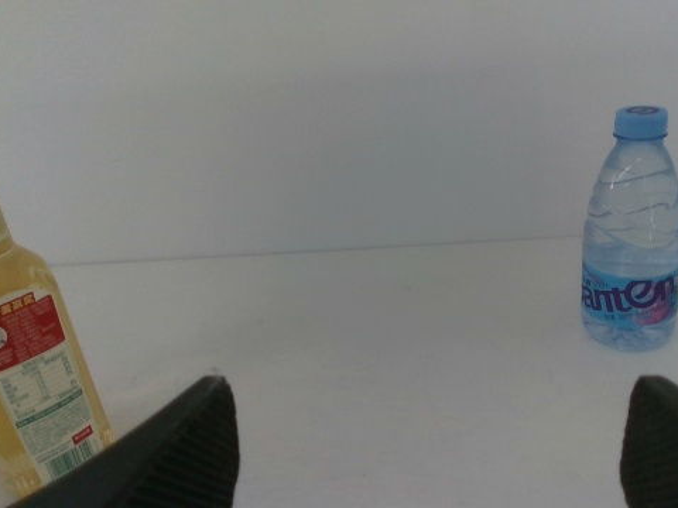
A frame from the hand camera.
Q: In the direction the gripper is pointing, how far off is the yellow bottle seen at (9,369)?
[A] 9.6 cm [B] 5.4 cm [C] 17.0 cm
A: [C]
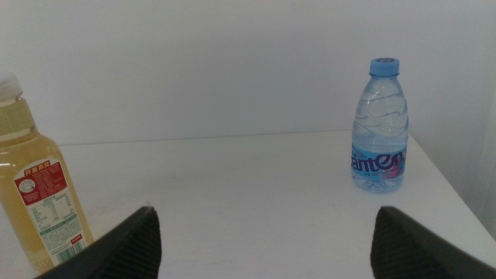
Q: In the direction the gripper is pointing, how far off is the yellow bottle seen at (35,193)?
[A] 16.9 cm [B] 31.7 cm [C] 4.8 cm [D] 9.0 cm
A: [A]
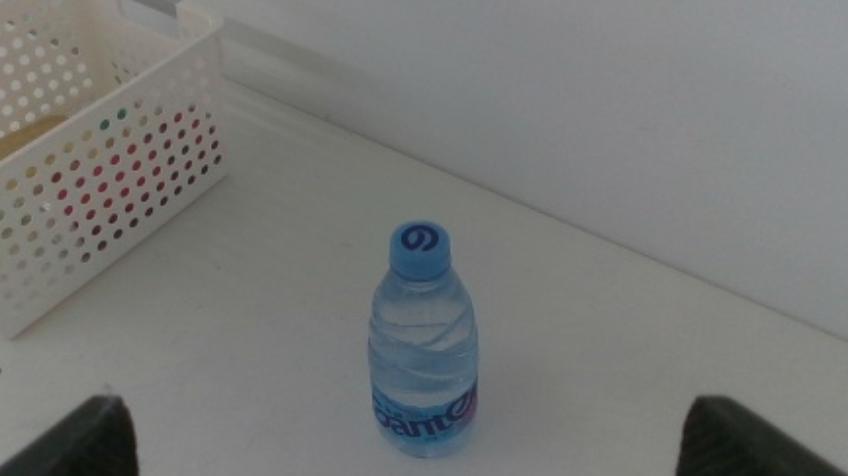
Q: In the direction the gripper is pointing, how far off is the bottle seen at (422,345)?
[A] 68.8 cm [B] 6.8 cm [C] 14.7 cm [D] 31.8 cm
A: [D]
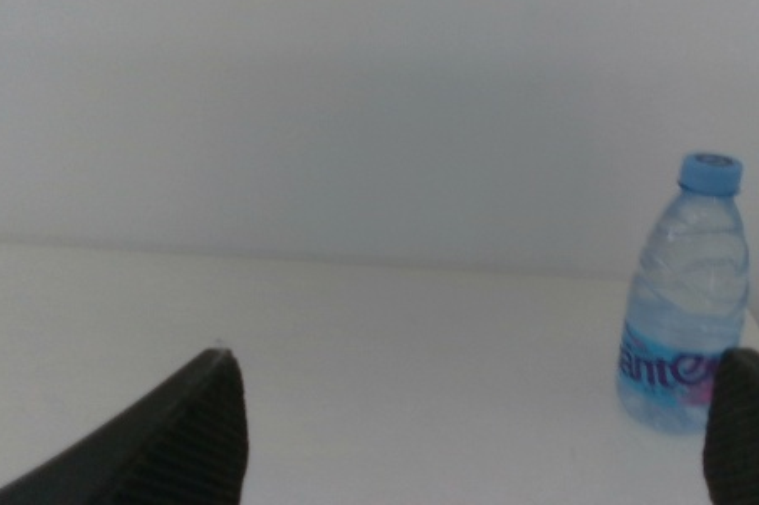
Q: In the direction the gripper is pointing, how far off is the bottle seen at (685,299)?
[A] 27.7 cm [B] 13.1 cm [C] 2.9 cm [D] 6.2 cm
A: [A]
